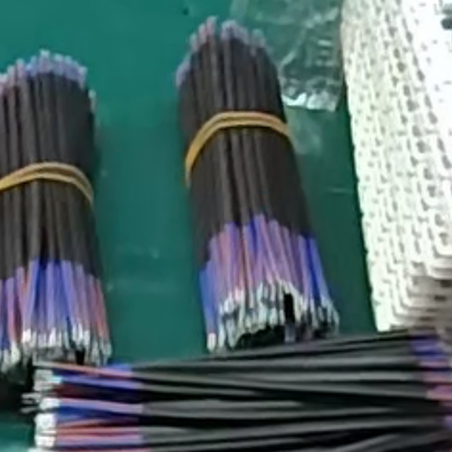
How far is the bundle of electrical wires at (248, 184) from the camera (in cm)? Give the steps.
Endpoints: (230, 20), (272, 344)
Actual size: about 13.3 cm
Size in pixels = sqrt((272 - 230)^2 + (344 - 20)^2) = 327 px
Focal length: about 1070 px
Distance = focal length * actual size / size in pixels = 1070 * 13.3 / 327 = 43.5 cm
